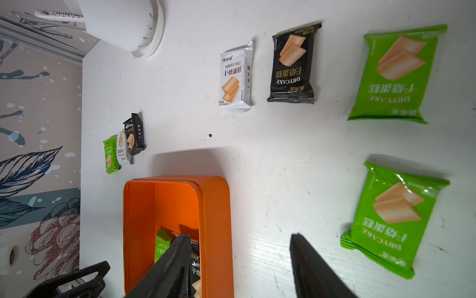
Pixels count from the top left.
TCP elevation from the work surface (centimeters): 12
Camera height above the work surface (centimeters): 20
